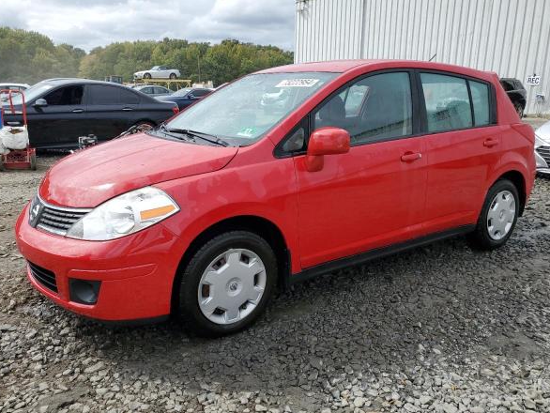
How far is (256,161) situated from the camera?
281cm

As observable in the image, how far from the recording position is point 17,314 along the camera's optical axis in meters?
3.10

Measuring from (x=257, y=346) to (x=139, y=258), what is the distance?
0.89 m

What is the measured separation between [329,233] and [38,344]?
1.89 m

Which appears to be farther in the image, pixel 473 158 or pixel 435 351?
pixel 473 158

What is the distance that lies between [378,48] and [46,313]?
23742 mm

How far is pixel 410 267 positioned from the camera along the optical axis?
4004mm

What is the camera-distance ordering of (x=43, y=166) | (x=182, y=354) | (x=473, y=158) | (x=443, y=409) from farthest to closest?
(x=43, y=166) > (x=473, y=158) > (x=182, y=354) > (x=443, y=409)

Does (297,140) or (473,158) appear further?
(473,158)

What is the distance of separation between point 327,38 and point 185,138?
82.0 ft

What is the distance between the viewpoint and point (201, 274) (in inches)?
104

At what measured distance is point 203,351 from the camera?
274cm

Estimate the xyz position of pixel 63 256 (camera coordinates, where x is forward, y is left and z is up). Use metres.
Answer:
(2.46, 1.10, -0.26)

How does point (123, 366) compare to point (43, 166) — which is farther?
point (43, 166)

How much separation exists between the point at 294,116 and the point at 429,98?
4.33ft

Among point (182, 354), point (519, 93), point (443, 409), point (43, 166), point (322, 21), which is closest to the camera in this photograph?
point (443, 409)

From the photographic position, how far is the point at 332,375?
254cm

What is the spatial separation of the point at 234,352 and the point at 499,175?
2827 millimetres

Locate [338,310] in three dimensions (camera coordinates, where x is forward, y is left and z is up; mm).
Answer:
(3249, -431, -707)

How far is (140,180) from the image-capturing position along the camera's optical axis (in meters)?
2.59

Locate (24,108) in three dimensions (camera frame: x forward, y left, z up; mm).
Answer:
(7778, 4090, 1603)

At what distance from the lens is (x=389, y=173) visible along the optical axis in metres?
3.34

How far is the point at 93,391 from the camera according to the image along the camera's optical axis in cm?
239
